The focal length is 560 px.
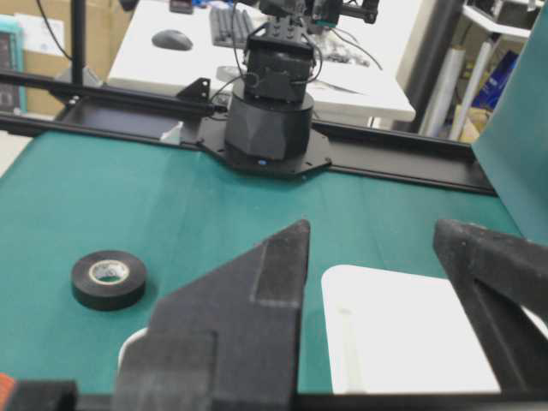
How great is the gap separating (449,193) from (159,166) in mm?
454

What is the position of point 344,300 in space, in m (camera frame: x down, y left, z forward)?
(0.089, -0.077, 0.573)

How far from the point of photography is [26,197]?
2.194 ft

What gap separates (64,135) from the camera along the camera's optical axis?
829 millimetres

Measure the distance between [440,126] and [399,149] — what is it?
2.016m

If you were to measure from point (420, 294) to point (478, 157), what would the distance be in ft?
1.974

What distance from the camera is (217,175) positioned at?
0.800 m

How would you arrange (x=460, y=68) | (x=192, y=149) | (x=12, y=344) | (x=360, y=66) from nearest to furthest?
(x=12, y=344), (x=192, y=149), (x=360, y=66), (x=460, y=68)

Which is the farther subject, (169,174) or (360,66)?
(360,66)

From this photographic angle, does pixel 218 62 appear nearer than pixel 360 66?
Yes

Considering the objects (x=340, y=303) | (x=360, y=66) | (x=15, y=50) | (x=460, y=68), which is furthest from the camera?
(x=460, y=68)

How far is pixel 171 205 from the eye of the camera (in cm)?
70.9

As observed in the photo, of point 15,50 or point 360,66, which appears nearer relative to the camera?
point 360,66

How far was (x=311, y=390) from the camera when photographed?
48.6 centimetres

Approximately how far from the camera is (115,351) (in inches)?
19.07

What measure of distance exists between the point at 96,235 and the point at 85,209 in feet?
0.189

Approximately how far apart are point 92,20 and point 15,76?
1489 millimetres

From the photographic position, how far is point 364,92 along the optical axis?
1584 millimetres

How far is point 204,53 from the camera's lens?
1.504 m

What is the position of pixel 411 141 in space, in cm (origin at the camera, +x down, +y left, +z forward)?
(-14.1, -27.6, 108.9)

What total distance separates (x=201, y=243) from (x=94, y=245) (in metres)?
0.118

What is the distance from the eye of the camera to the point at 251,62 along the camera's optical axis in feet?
2.641

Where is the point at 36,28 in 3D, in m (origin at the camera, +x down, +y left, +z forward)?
(-0.798, 1.007, 2.394)
